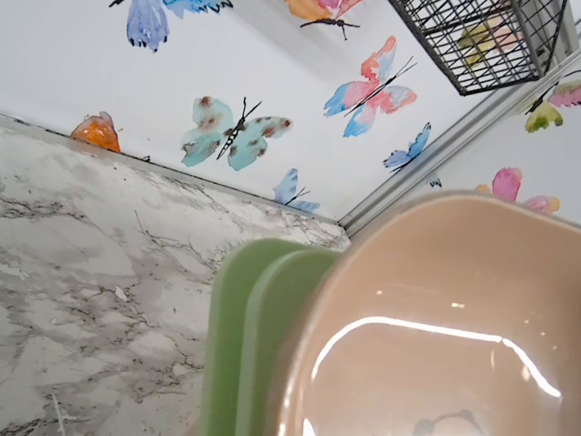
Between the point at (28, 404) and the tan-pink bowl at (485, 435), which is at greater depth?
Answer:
point at (28, 404)
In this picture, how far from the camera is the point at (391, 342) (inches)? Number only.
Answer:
5.7
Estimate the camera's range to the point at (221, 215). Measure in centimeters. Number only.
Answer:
57.1
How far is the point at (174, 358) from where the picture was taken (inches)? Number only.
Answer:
14.9
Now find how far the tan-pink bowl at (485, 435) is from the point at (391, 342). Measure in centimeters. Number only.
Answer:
4.9
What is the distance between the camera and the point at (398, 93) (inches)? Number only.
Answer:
26.9
